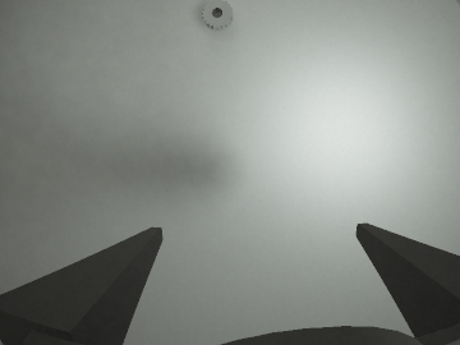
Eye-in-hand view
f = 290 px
Question: How far sideways, vertically and forward or back is the gear from the tool tip in millimetres?
Answer: left: 32 mm; up: 140 mm; forward: 107 mm

Question: My fingers need to get to the spot at pixel (435,55). Left or right, up or down, forward or back, by how much each in millimetres?
Answer: right: 185 mm; up: 116 mm; forward: 121 mm

